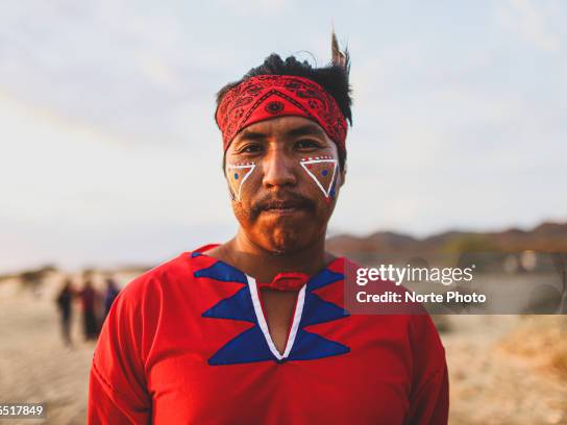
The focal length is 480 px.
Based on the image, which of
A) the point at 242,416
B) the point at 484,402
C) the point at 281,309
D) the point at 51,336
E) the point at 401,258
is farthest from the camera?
the point at 51,336

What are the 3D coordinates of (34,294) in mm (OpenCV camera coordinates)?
(-18480, 6078, 35562)

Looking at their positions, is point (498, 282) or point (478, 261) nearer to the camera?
point (478, 261)

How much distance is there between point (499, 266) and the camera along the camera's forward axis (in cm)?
650

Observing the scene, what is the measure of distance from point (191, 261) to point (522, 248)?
4.55 meters

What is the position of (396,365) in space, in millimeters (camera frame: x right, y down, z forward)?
(469, 633, 1973)

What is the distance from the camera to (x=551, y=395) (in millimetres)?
7710

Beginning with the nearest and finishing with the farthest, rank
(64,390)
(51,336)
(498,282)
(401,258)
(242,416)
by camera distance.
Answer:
(242,416) → (401,258) → (64,390) → (498,282) → (51,336)

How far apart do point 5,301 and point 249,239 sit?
115 feet

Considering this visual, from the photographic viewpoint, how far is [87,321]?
13.5 metres

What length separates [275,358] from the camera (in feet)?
6.16

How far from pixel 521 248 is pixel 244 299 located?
4394mm

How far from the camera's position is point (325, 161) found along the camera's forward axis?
2.12 metres

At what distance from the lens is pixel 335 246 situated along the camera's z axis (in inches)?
142

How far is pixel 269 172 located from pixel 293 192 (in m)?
0.13

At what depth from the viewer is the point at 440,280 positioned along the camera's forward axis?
3.22 metres

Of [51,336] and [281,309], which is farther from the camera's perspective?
[51,336]

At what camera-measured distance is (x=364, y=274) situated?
2.31 metres

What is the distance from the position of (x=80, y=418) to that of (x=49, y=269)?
4557cm

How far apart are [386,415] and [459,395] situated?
6.78 meters

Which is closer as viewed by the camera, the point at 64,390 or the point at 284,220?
the point at 284,220

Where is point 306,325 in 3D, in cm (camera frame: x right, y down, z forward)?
(10, 48, 202)

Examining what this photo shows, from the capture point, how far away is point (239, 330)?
1.93m
